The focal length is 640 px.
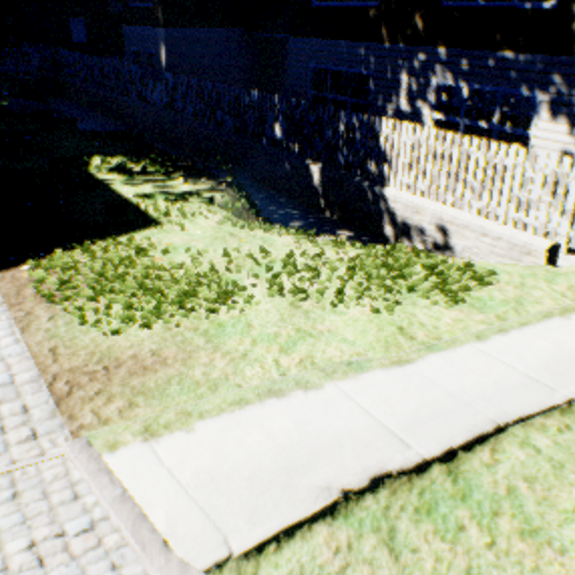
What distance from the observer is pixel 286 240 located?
995 centimetres

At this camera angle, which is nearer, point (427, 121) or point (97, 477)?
point (97, 477)

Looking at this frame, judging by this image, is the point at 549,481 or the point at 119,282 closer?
the point at 549,481

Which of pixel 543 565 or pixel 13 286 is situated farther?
pixel 13 286

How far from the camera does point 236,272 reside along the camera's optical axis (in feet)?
27.4

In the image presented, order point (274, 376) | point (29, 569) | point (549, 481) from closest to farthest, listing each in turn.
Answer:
point (29, 569) → point (549, 481) → point (274, 376)

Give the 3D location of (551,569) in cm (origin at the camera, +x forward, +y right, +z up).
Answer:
(380, 155, -167)

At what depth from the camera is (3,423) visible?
16.8 ft

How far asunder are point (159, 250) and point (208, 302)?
2.04 metres

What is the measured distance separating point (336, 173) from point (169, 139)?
951cm

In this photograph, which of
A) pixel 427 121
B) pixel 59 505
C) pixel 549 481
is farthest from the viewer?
pixel 427 121

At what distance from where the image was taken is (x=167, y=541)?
3.88m

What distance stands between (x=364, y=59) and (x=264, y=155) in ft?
11.4

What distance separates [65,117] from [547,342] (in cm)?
1754

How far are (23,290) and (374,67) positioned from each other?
11.4 meters

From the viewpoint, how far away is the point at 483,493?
14.4 feet

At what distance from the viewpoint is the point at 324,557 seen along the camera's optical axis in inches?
150

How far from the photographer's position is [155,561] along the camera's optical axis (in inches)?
147

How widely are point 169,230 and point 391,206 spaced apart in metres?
4.66

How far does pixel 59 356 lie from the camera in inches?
242

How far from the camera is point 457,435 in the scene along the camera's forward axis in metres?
5.01

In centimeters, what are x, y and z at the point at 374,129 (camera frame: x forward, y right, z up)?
(1274, 169, 308)

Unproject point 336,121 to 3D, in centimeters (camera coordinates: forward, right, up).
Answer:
(1369, 101, 349)
